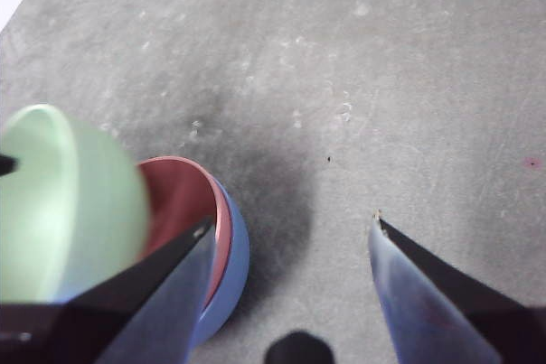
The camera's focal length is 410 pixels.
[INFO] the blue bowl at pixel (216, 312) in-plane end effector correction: left by 2.0 inches; down by 5.0 inches
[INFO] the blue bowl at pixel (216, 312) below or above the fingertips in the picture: below
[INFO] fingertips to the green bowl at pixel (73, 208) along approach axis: 3.9 inches
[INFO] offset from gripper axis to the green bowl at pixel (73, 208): left by 4.9 inches; down by 1.7 inches
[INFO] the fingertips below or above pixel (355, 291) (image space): above
